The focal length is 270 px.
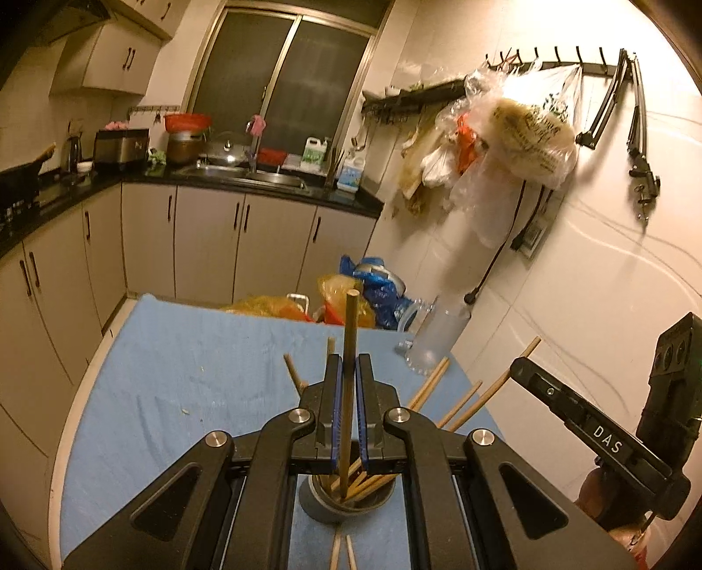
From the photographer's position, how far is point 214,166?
4.698 ft

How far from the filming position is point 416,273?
1.055 m

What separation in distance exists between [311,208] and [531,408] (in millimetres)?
1280

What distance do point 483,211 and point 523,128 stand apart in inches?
10.53

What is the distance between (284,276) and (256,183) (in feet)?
1.761

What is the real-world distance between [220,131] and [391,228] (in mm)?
1273

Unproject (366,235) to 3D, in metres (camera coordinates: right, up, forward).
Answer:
(0.103, 0.317, 1.494)

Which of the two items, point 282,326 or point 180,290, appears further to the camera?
point 180,290

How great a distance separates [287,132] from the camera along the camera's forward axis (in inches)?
59.20

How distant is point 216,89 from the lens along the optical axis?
1.210m

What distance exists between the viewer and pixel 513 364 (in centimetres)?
16.9

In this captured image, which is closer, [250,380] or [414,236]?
[250,380]

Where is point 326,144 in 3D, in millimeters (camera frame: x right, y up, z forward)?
(-144, 984, 1604)

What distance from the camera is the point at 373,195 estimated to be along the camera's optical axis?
158.4cm

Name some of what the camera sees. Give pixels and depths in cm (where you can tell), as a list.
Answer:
- blue-covered table (176, 372): 35.6 cm
- upright wooden chopstick (349, 325)
- grey cup (347, 503): 20.1 cm
- tiled wall (569, 285): 45.2 cm

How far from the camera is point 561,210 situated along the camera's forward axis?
474 mm

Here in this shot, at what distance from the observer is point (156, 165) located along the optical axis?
4.039 ft

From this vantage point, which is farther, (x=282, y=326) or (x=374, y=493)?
(x=282, y=326)
